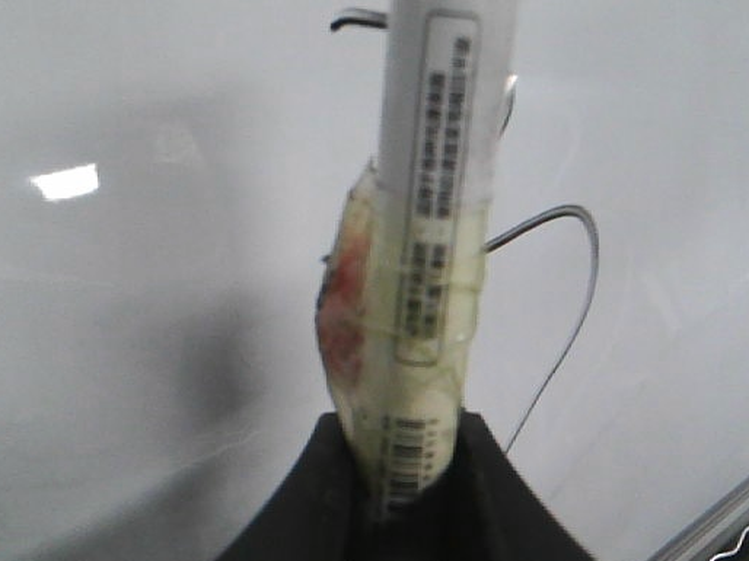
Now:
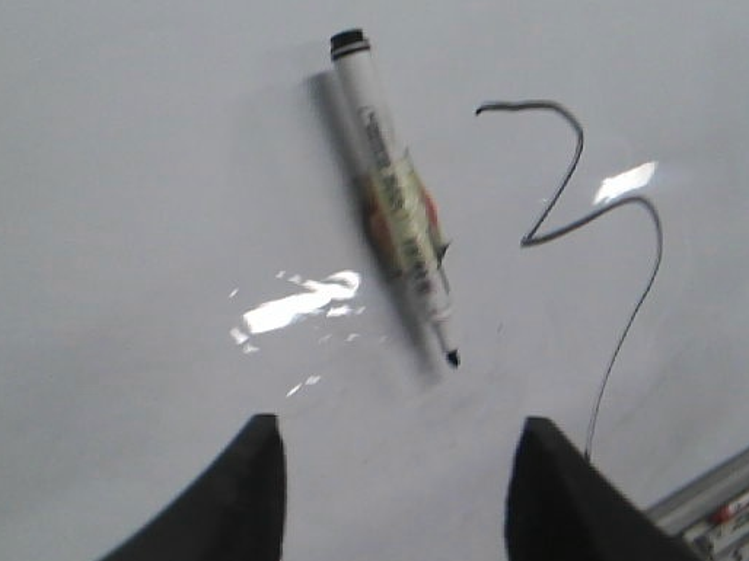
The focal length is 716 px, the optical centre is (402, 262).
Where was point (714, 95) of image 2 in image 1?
[704, 53]
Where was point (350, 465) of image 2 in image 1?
out of view
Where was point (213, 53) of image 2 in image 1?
out of view
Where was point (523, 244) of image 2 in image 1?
hidden
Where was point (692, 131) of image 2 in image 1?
[664, 108]
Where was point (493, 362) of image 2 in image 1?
hidden
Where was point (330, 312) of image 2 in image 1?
out of view
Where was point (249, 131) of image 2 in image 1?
out of view
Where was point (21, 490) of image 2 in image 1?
out of view
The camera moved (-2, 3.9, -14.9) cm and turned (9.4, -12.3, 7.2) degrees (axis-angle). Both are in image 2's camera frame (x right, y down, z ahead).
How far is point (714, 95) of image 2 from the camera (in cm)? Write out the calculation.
Match in image 1: (704, 53)
Lens distortion: small
Corrected for the turn = (704, 53) rotated by (-9.4, 12.3, -7.2) degrees = (864, 110)
Parallax in x = 864 - 714 = 150 px
Pixels from centre = 864 - 402 = 462 px
Depth = (focal length * move right - pixels from centre * move ahead) / parallax = (716 * (-2) - 462 * (-14.9)) / 150 = (-1432 - (-6883.8)) / 150 = 5451.8 / 150 = 36.3 cm
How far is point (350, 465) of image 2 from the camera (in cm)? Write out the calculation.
Match in image 1: out of view, so can't triangulate
Depth by eye ~ 28.1 cm
